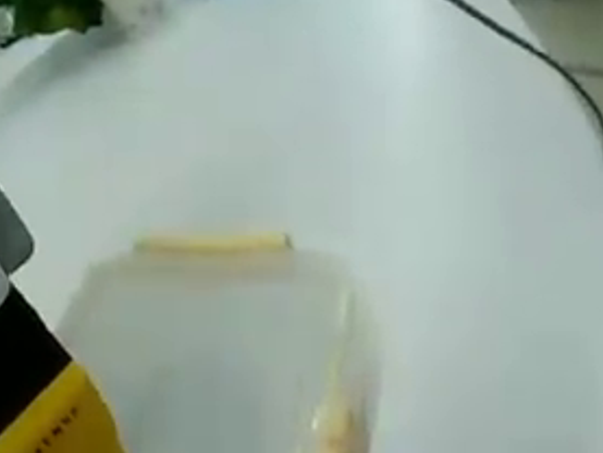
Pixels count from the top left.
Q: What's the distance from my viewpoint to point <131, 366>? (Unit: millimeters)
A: 219mm
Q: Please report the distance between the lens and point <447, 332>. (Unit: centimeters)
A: 20.0cm
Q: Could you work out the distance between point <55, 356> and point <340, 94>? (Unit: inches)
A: 12.6in
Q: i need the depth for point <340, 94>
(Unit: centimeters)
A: 35.7cm
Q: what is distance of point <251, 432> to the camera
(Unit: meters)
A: 0.184m
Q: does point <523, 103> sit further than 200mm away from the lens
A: yes
